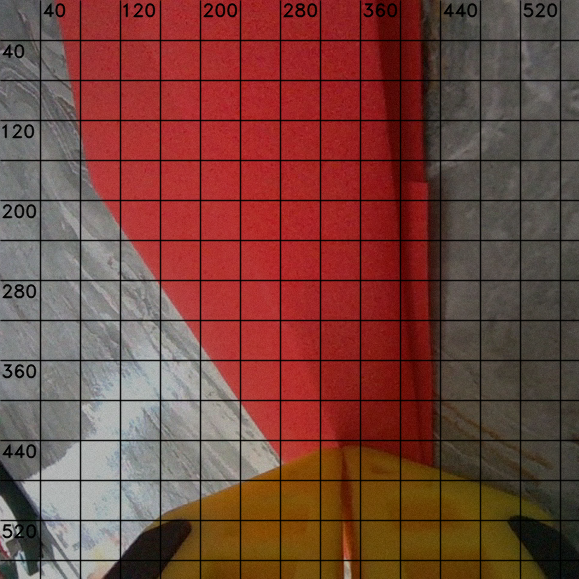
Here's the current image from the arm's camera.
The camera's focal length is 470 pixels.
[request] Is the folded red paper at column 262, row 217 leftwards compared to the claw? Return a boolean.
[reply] True
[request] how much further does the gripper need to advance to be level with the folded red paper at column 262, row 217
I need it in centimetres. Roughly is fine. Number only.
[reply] 1
